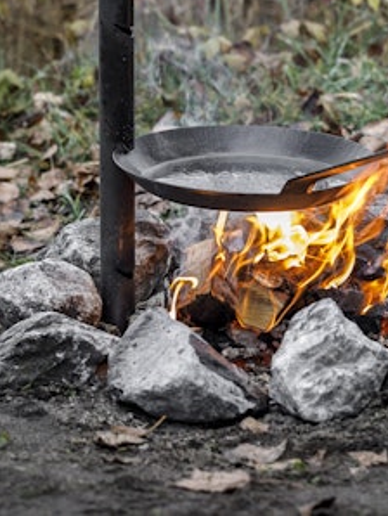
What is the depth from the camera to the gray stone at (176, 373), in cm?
322.3
